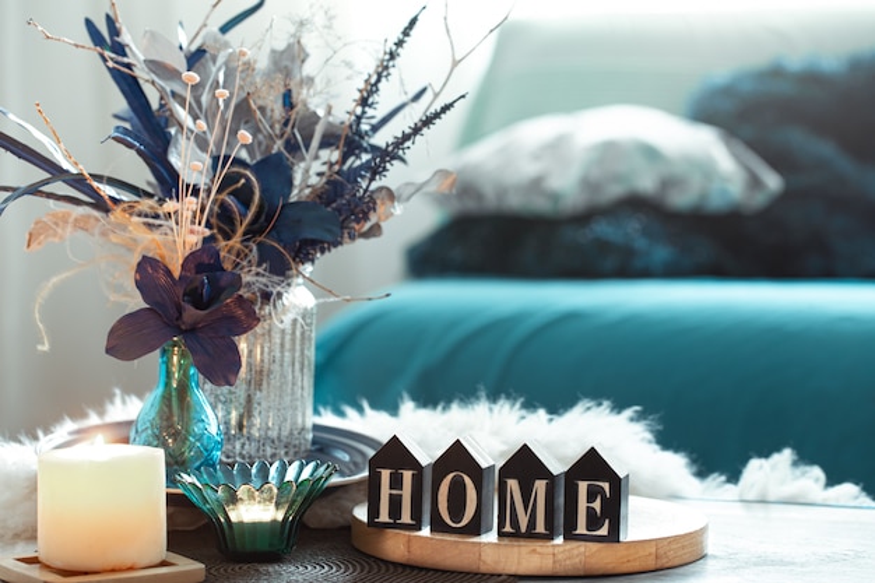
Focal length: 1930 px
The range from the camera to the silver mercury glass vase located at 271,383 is 1.6 metres.
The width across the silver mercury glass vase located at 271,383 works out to 0.1 metres.
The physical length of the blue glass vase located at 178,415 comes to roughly 0.1 metres.
